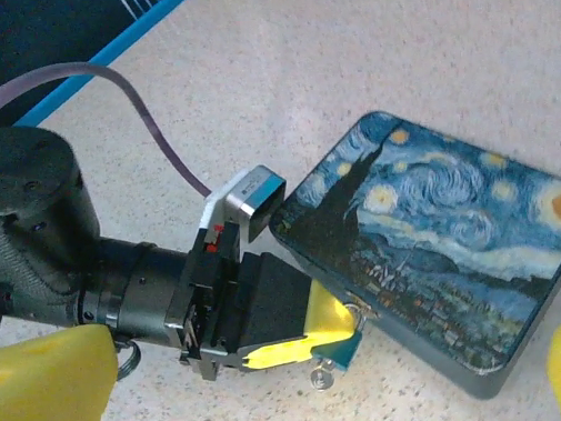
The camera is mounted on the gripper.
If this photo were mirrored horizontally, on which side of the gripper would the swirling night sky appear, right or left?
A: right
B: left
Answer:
B
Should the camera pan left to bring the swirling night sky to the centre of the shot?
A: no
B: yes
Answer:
A
